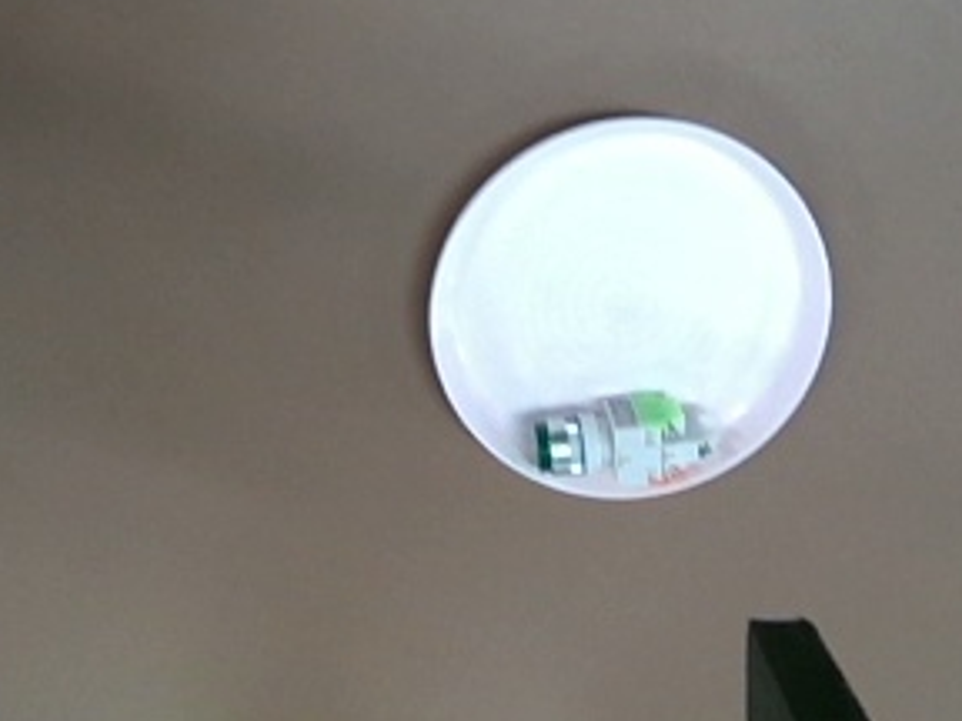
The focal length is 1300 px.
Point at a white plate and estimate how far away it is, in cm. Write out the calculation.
Position in the image: (632, 255)
Edges: (432, 308), (830, 308)
Size in the image = 830 - 432 = 398 px
Actual size ≈ 18.5 cm
Distance = focal length · actual size / size in the image = 1300 · 18.5 / 398 = 60.4 cm
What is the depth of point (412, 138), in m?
0.58
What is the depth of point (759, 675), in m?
0.14
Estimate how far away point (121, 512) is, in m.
0.62
